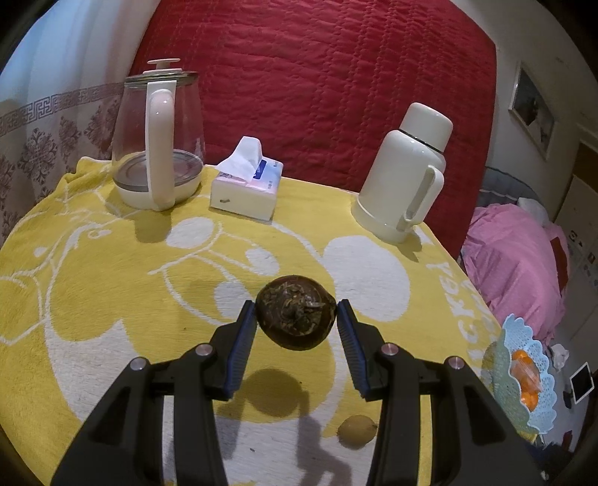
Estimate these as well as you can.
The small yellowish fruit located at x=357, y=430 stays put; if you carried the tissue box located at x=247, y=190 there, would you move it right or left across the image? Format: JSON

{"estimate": "right"}

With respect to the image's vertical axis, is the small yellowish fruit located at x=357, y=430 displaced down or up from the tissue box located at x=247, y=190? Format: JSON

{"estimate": "down"}

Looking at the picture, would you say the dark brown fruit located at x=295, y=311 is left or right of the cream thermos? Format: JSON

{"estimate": "left"}

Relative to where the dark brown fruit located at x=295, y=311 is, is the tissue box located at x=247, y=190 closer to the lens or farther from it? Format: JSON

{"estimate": "farther"}

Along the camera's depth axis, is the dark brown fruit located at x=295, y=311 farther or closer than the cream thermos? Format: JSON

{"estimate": "closer"}

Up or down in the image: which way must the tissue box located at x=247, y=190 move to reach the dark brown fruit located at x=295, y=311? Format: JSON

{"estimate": "down"}

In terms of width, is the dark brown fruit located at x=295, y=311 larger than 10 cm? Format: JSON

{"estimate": false}

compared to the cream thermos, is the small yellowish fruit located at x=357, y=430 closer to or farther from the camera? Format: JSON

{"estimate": "closer"}

